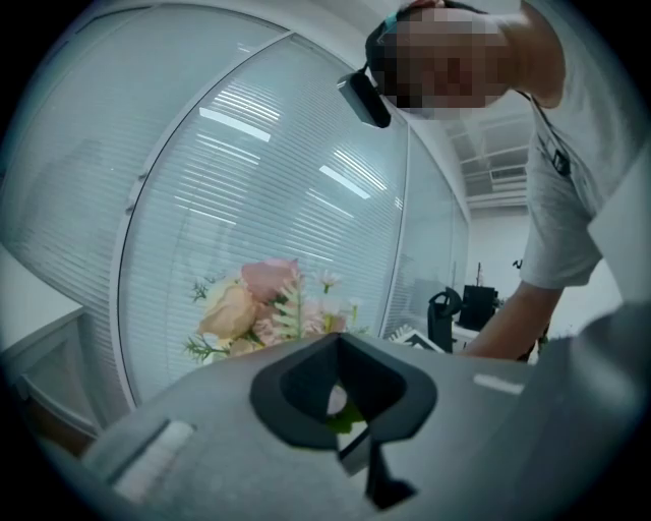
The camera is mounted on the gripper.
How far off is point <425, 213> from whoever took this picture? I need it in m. 1.030 m.
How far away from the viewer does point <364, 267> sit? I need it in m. 0.714 m.
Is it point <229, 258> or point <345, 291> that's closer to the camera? Point <229, 258>.
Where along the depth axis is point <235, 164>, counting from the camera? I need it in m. 0.392 m.
